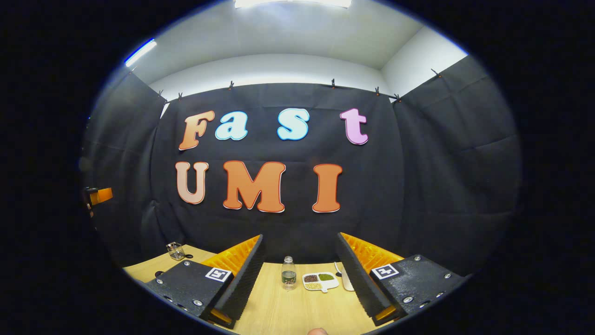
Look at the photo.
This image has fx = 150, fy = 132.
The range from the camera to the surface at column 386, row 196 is 31.2 in.
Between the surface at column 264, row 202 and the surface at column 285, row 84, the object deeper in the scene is the surface at column 285, row 84.
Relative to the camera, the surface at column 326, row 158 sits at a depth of 31.9 in.
